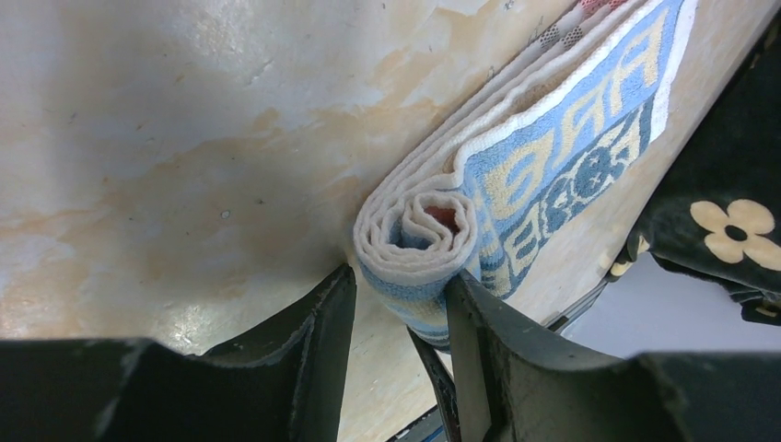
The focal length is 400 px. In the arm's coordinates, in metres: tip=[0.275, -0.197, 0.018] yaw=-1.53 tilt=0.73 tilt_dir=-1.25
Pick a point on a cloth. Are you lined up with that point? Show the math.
Cloth: pixel (530, 151)
Spot straight below the gripper: (397, 272)
Offset right in the picture: about 0.066 m
Offset up in the picture: about 0.030 m
Picture right, in the arm's axes = (cos(yaw), sin(yaw)) = (cos(-1.53), sin(-1.53)) = (0.041, -0.999)
Picture up, in the arm's axes = (-sin(yaw), cos(yaw)) = (0.999, 0.041)
Move = offset right * picture right + offset up * picture up = 0.066 * (0.041, -0.999) + 0.030 * (0.999, 0.041) = (0.033, -0.065) m
Goal = tip + move = (0.275, -0.197) + (0.033, -0.065) = (0.308, -0.262) m
Distance to move = sqrt(0.033^2 + (-0.065)^2) = 0.073 m
Lined up (within 0.02 m)? 0.073 >= 0.02, so no
